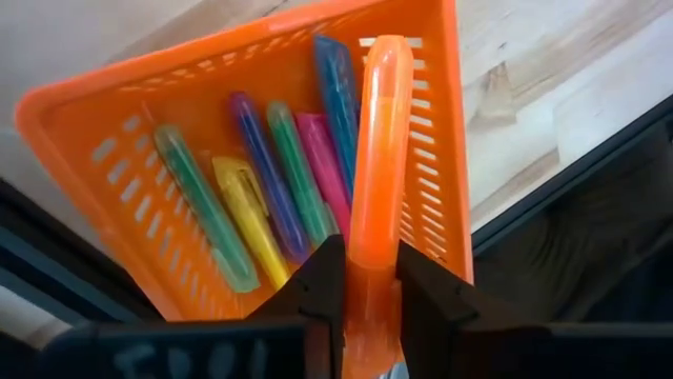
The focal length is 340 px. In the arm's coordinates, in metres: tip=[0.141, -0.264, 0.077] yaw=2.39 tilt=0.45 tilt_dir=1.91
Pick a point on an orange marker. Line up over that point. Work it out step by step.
Orange marker: pixel (375, 158)
Spot straight below the gripper: (315, 178)
Offset right in the picture ~ -0.006 m (as if seen from straight overhead; perspective puts the point's pixel right of the landing spot)
Offset up in the picture ~ 0.039 m
Picture right, in the arm's axes = (cos(yaw), sin(yaw)) = (cos(2.39), sin(2.39)) = (-0.731, 0.683)
Picture up, in the arm's axes = (-sin(yaw), cos(yaw)) = (-0.683, -0.731)
Move = offset right * picture right + offset up * picture up = -0.006 * (-0.731, 0.683) + 0.039 * (-0.683, -0.731) = (-0.022, -0.033) m
Goal = tip + move = (0.141, -0.264) + (-0.022, -0.033) = (0.119, -0.297) m
Length of the move = sqrt((-0.022)**2 + (-0.033)**2) = 0.040 m
Already lined up (within 0.02 m)? 0.040 >= 0.02, so no
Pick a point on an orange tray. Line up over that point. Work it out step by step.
Orange tray: pixel (95, 116)
Spot straight below the gripper: (315, 178)
Offset right in the picture ~ -0.069 m
Offset up in the picture ~ 0.043 m
Picture right, in the arm's axes = (cos(yaw), sin(yaw)) = (cos(2.39), sin(2.39)) = (-0.731, 0.683)
Picture up, in the arm's axes = (-sin(yaw), cos(yaw)) = (-0.683, -0.731)
Move = offset right * picture right + offset up * picture up = -0.069 * (-0.731, 0.683) + 0.043 * (-0.683, -0.731) = (0.021, -0.079) m
Goal = tip + move = (0.141, -0.264) + (0.021, -0.079) = (0.162, -0.343) m
Length of the move = sqrt(0.021**2 + (-0.079)**2) = 0.082 m
Already lined up (within 0.02 m)? 0.082 >= 0.02, so no
